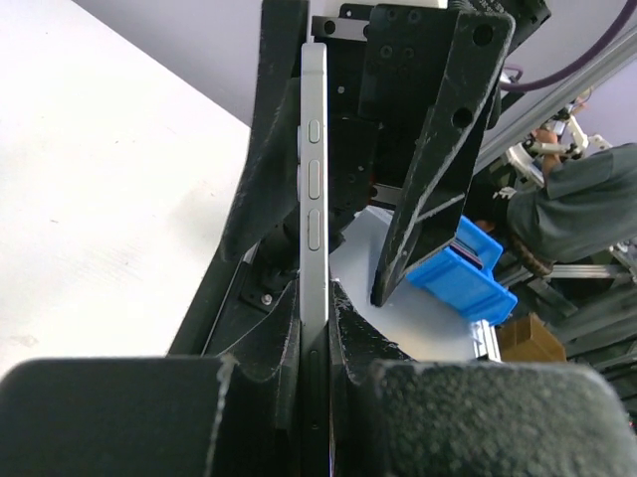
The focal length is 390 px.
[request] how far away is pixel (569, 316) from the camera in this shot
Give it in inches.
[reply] about 119.7 in
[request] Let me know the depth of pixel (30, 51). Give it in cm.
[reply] about 50.9 cm
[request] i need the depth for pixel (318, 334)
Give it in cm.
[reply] about 10.2 cm
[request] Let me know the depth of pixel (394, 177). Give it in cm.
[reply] about 21.7 cm
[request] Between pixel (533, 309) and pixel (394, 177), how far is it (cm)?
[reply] about 339.4 cm
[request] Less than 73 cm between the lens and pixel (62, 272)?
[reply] yes
